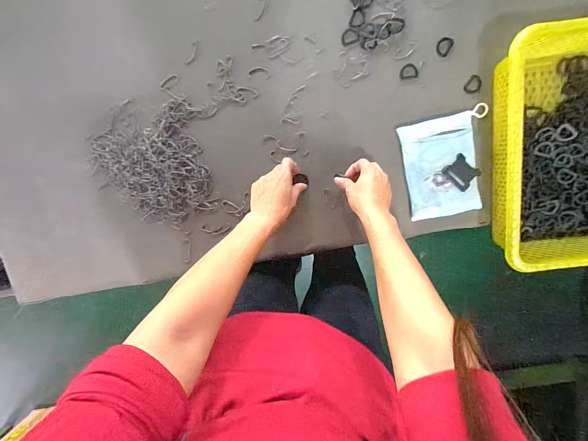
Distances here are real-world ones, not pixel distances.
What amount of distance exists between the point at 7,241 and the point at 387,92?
75.1 centimetres

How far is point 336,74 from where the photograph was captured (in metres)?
0.502

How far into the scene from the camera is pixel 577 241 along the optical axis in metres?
0.514

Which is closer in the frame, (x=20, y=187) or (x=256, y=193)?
(x=256, y=193)

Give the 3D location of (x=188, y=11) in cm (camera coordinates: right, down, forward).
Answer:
(-17.3, -34.1, 48.2)

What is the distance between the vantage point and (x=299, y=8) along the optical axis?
48.3 centimetres

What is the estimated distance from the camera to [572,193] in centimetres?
50.9

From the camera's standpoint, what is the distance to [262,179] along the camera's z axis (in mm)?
476

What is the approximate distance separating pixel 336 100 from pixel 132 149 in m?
0.368

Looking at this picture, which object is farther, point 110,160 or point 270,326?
point 110,160

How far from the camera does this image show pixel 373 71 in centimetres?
49.6

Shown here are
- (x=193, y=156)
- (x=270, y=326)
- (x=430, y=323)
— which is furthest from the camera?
(x=193, y=156)

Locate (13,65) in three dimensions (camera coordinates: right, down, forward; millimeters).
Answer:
(-487, -269, 513)

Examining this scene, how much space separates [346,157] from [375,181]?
104 mm

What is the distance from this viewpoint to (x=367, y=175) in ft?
1.488

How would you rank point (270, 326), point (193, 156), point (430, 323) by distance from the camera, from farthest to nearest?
point (193, 156), point (270, 326), point (430, 323)

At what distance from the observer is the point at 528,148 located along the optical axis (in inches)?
19.94

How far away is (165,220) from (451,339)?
483 millimetres

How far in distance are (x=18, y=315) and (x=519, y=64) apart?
6.632ft

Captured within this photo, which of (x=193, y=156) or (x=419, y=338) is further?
(x=193, y=156)

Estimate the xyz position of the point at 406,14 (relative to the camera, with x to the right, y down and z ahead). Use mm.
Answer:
(182, -334, 480)

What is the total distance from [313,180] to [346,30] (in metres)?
0.253

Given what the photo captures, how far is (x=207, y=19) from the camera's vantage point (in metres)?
0.483
